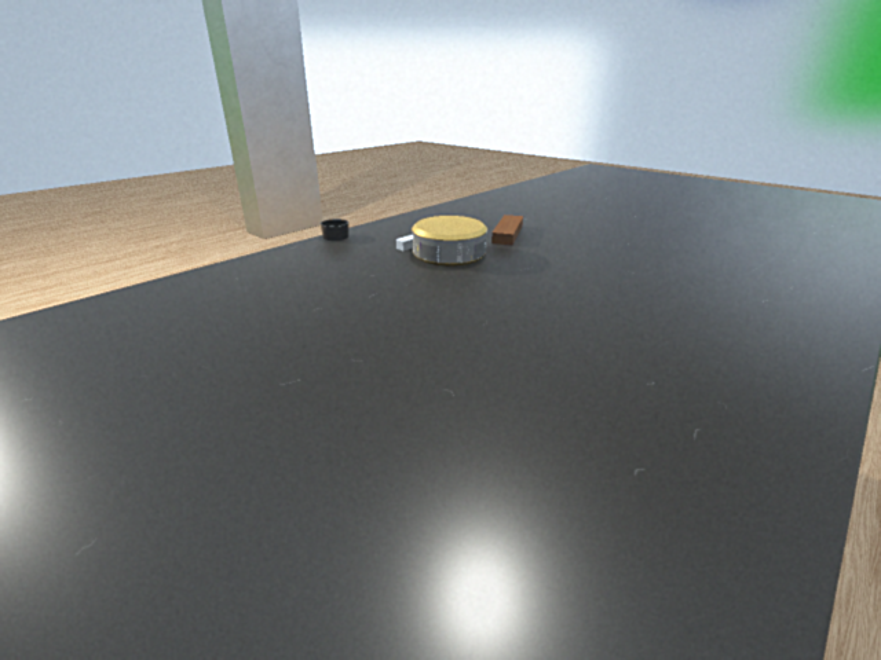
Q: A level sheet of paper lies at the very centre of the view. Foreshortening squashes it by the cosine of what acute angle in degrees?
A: 62°
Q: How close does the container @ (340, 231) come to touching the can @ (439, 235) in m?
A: 0.099 metres
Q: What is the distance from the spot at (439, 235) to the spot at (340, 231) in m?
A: 0.154 metres
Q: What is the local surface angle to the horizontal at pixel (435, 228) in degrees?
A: 2°
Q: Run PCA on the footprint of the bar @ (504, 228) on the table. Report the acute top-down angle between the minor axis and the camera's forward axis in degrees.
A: 73°
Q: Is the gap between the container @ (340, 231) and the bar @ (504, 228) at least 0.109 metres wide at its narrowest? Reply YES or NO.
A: YES
